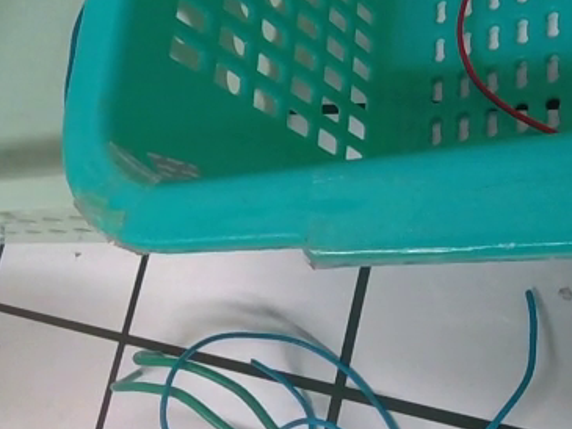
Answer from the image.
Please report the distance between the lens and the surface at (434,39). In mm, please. Around 218 mm.
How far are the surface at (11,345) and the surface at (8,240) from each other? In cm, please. Around 5.1 cm.
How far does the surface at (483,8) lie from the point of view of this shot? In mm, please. Around 213 mm.
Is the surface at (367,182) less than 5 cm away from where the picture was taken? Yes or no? No.
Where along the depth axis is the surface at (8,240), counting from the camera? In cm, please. Around 29.6 cm.
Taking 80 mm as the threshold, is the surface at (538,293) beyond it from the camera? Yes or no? Yes.
